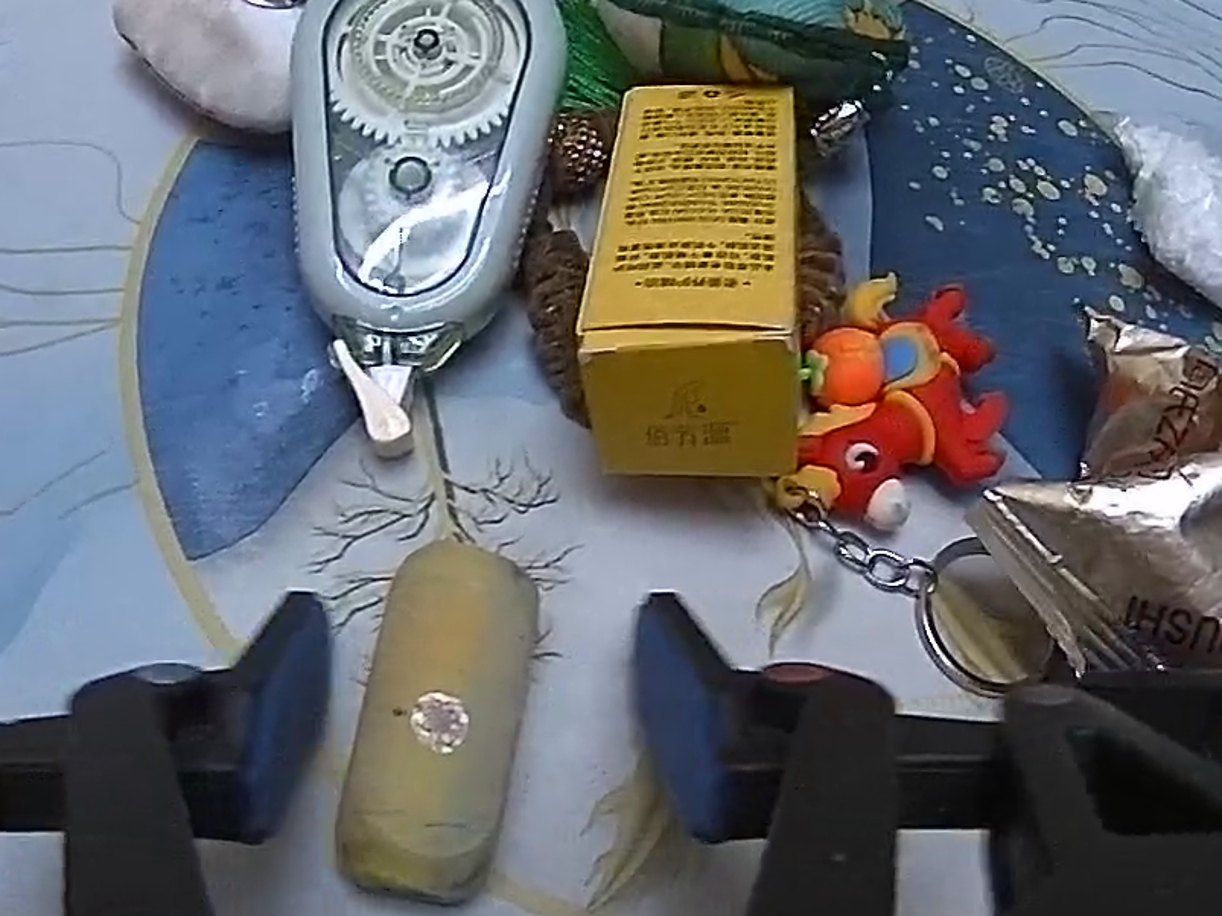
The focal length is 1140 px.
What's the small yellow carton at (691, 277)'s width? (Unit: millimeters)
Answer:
30 millimeters.
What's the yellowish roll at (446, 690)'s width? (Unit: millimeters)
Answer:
22 millimeters.
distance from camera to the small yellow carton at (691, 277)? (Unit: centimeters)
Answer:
16.2 centimeters.
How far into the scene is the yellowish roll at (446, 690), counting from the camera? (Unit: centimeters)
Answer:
15.0 centimeters.
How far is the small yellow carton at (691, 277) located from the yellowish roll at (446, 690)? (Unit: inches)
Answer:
2.7 inches.
